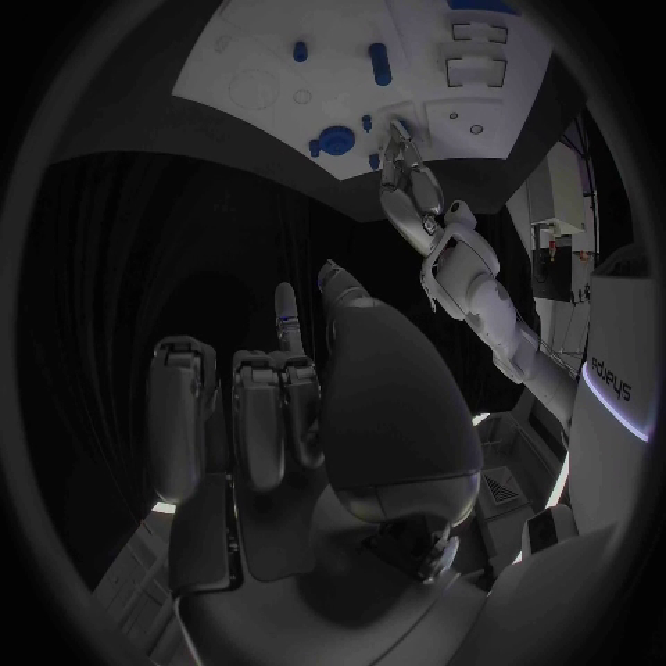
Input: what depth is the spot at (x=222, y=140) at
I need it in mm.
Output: 216 millimetres from the camera.
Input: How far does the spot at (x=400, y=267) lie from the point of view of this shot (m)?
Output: Roughly 1.012 metres from the viewpoint.
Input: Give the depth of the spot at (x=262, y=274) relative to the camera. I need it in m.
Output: 0.823 metres or so.
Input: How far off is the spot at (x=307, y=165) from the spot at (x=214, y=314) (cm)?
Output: It comes to 60.4 centimetres.
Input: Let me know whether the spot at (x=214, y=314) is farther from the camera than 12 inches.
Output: Yep.
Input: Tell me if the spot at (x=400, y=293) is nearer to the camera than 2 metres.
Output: Yep.
